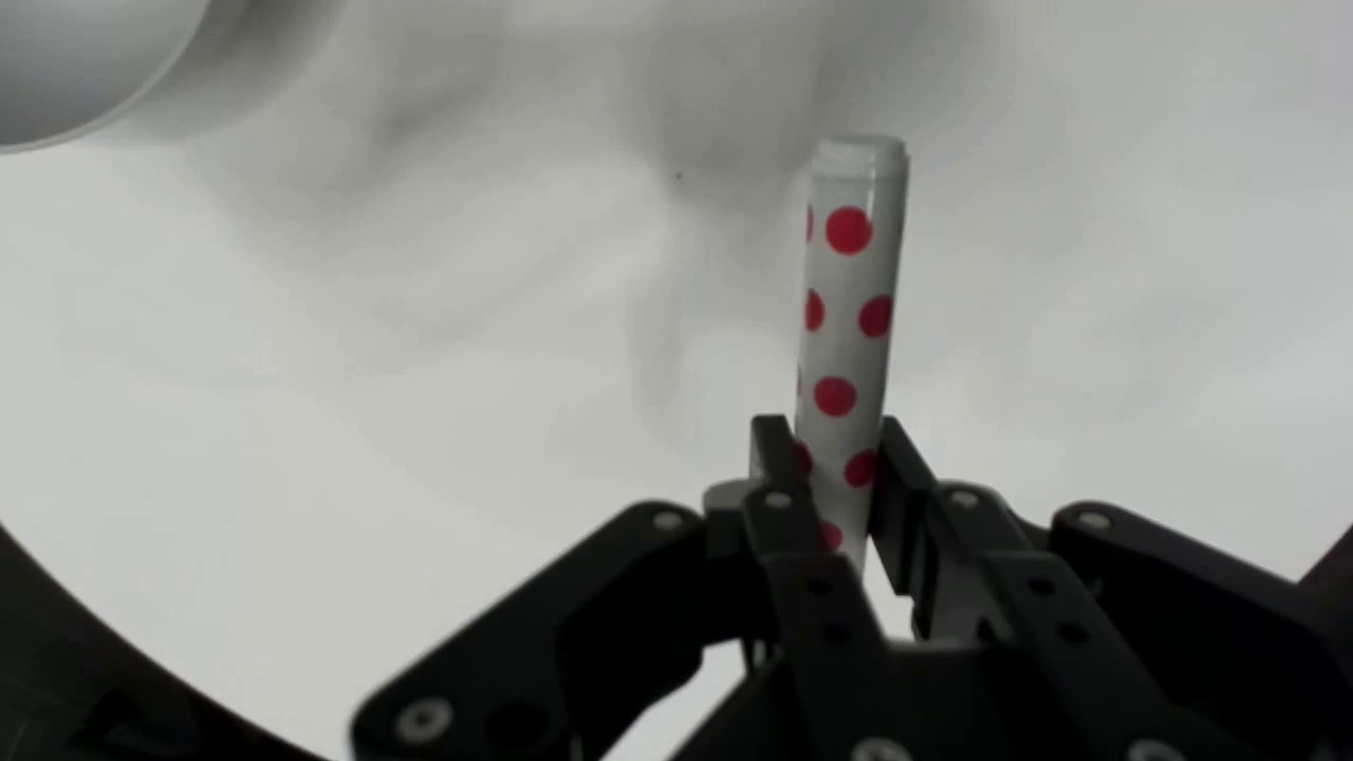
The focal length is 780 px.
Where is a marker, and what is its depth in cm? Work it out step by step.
Pixel: (849, 350)
Opposite edges: (797, 352), (888, 360)
Apparent span = √((888 − 797)² + (360 − 352)²) = 91 px
Actual span ≈ 1.7 cm
Depth = focal length × actual span / apparent span = 780 × 1.7 / 91 = 14.6 cm
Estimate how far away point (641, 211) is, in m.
0.274
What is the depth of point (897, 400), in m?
0.301
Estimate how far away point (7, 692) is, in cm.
131.2
